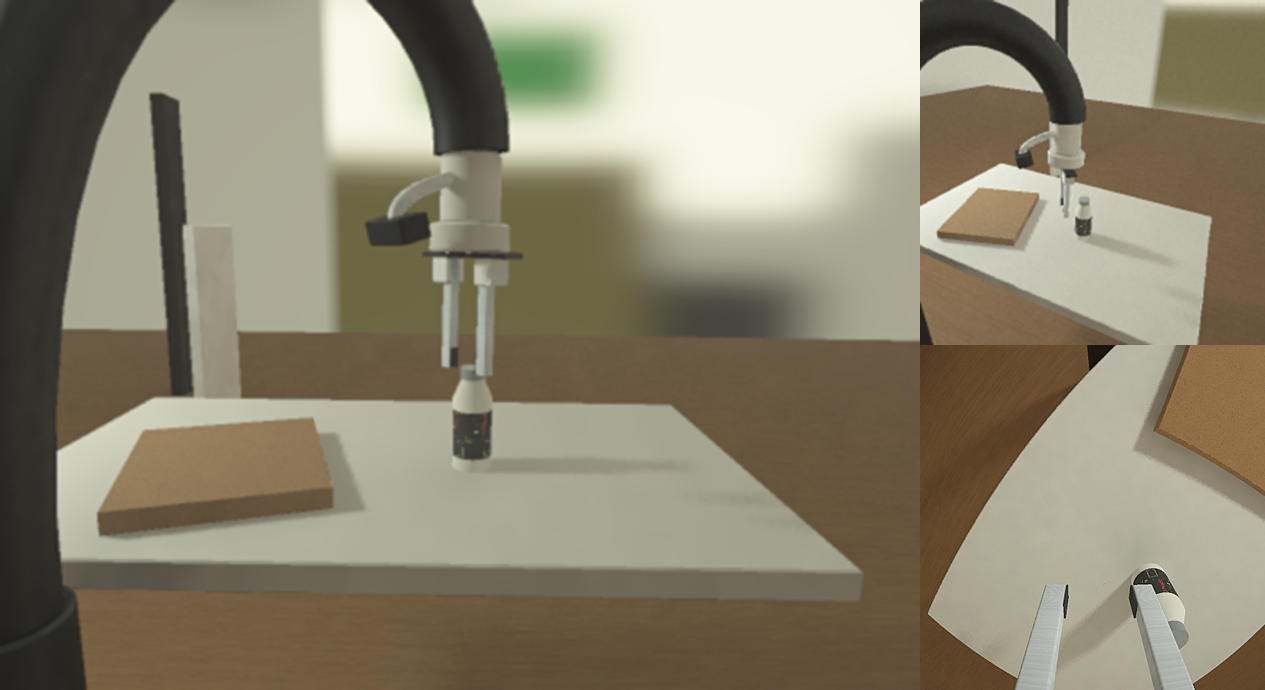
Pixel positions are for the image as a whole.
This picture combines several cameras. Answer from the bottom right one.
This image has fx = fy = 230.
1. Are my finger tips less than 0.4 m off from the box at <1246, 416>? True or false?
true
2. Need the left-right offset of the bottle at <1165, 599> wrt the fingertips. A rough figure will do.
right by 7 cm
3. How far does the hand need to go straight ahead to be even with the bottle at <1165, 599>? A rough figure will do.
approximately 5 cm
